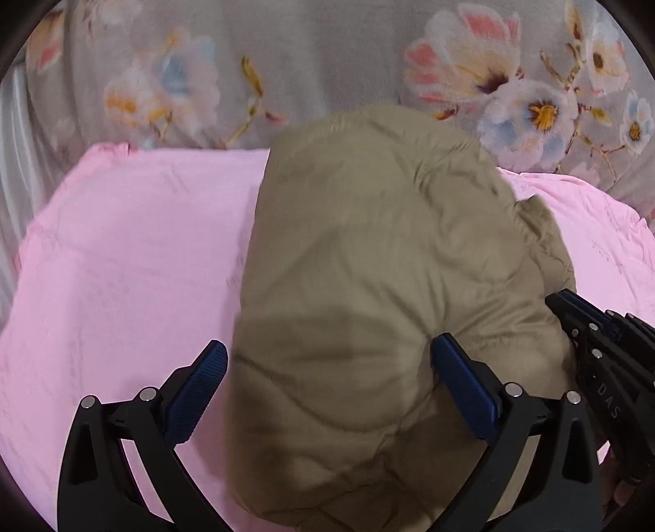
the spot at (x=225, y=238) depth = 0.228 m
farther object (the spot at (x=187, y=200) | the spot at (x=362, y=368)) = the spot at (x=187, y=200)
depth reading for the spot at (x=176, y=409) = 0.064 m
true distance the spot at (x=225, y=238) to the spot at (x=176, y=409) = 0.190 m
the spot at (x=500, y=429) distance from viewpoint = 0.051 m
